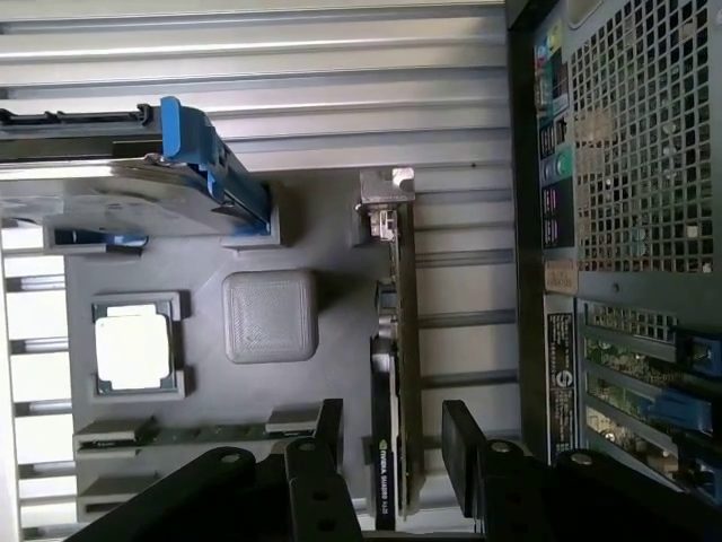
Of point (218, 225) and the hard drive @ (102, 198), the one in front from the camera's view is the hard drive @ (102, 198).
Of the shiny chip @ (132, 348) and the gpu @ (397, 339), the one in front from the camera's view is the gpu.
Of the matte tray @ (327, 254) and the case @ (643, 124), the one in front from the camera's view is the case.
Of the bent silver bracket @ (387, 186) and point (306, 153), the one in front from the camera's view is the bent silver bracket @ (387, 186).
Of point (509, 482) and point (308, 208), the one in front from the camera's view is point (509, 482).
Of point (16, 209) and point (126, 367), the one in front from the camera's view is point (16, 209).
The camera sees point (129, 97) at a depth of 28 cm.
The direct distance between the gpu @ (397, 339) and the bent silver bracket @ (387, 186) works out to 8 cm.
